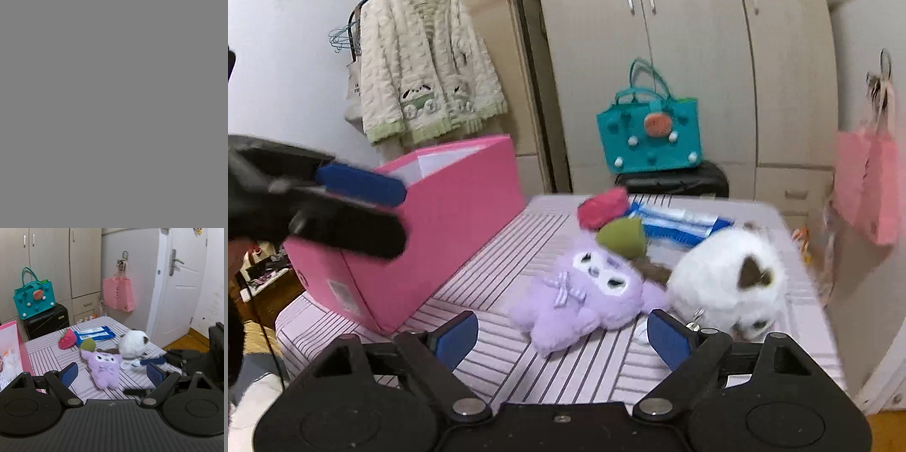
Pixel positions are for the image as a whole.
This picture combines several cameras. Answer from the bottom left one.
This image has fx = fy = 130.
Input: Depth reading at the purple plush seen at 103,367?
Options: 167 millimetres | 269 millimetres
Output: 269 millimetres
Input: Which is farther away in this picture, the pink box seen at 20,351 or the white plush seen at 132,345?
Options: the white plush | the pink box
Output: the white plush
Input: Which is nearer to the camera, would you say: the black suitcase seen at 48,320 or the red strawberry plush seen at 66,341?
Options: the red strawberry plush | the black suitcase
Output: the red strawberry plush
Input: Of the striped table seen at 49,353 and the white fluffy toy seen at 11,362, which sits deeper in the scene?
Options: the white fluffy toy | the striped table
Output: the striped table
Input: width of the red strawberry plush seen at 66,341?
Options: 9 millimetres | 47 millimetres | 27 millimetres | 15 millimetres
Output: 47 millimetres
